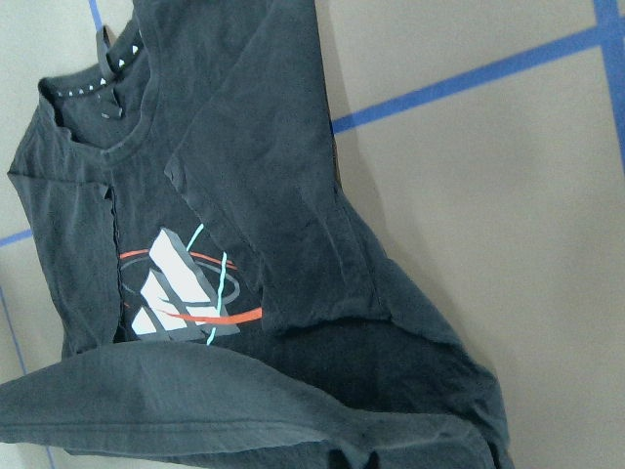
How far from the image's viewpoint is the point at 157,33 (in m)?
0.390

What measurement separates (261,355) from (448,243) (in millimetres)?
198

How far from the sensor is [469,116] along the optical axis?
0.899 ft

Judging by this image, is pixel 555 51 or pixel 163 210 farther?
pixel 163 210

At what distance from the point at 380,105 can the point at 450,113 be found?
47mm

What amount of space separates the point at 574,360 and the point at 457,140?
0.489 feet

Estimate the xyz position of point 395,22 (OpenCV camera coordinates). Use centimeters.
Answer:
(5.2, -13.3, 28.7)

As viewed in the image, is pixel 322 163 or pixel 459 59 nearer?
pixel 459 59

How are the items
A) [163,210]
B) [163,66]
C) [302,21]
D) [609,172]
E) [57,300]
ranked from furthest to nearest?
[57,300]
[163,210]
[163,66]
[302,21]
[609,172]

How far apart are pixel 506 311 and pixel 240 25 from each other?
11.03 inches

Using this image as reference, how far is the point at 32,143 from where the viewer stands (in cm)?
53.4

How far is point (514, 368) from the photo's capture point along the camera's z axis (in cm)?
28.8

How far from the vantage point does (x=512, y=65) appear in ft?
0.843

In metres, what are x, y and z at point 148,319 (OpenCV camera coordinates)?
(-0.175, 0.091, 0.479)

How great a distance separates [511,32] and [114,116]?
362mm

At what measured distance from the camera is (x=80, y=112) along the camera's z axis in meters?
0.475

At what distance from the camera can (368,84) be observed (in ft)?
0.997

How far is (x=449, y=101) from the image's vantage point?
27.8 centimetres

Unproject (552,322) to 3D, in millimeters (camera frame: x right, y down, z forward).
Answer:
(143, 54, 271)

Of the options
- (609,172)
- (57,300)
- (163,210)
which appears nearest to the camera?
(609,172)

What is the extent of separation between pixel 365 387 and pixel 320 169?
169 mm

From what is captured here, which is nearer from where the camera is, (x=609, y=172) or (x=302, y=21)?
(x=609, y=172)

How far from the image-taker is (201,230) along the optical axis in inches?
16.21
